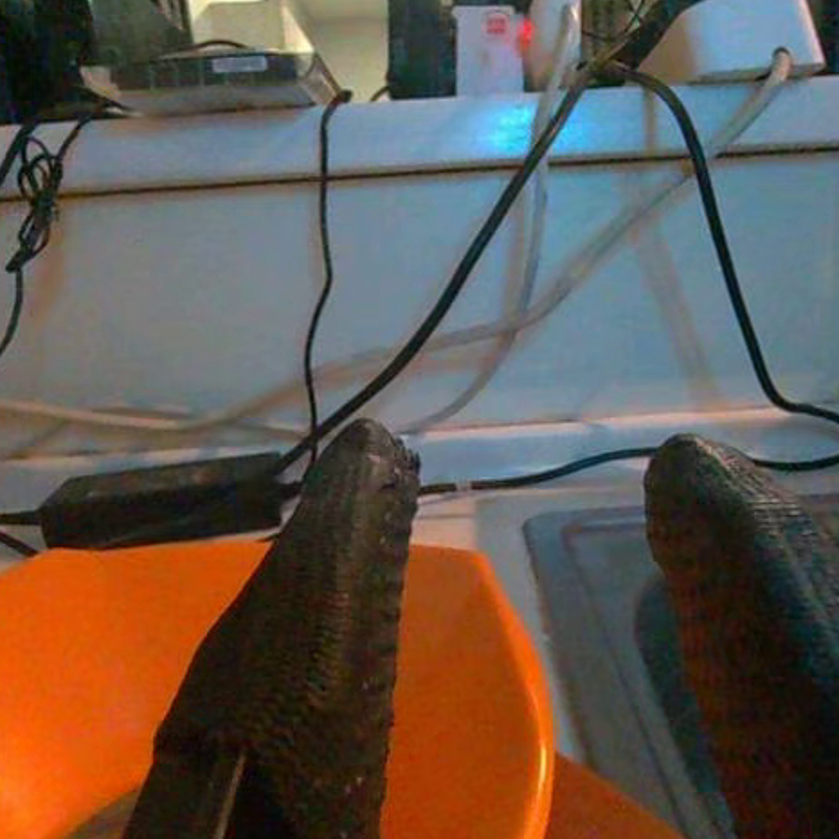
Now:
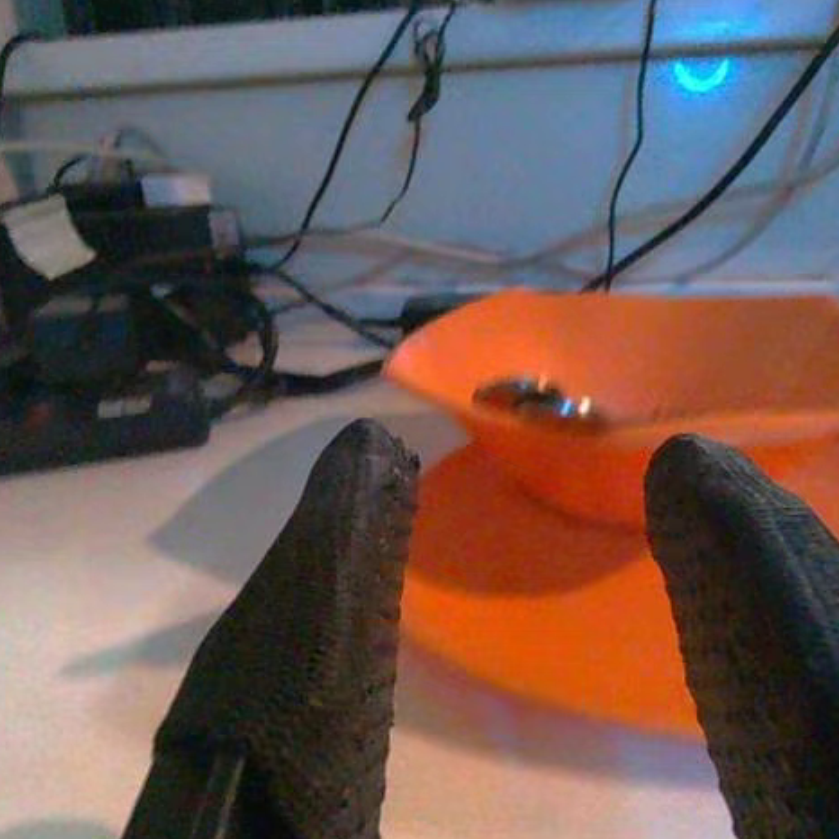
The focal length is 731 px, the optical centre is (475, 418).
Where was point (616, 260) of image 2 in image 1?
[322, 417]
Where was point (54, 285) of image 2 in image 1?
out of view
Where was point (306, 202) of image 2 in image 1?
out of view
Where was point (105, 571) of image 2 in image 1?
out of view
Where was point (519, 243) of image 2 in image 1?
[202, 403]
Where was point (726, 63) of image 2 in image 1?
[418, 186]
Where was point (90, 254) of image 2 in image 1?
out of view
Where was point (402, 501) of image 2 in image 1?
on the gripper
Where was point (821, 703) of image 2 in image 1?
on the gripper
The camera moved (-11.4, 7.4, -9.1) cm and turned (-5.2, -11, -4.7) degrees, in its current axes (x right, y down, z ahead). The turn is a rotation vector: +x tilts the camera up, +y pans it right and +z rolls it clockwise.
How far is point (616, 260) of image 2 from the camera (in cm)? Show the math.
Match in image 1: (322, 417)
Lens distortion: small
Corrected for the turn = (322, 417) rotated by (5.2, 11, 4.7) degrees = (467, 344)
Disparity in x = 467 - 616 = -149 px
Pixels from centre = 467 - 475 = -8 px
Depth = (focal length * move right - pixels from centre * move ahead) / disparity = (731 * (-11.4) - (-8) * (-9.1)) / (-149) = (-8333.4 - 72.8) / (-149) = -8406.2 / (-149) = 56.4 cm
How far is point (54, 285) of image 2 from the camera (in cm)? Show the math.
Match in image 1: out of view, so can't triangulate
Depth by eye ≈ 49.5 cm
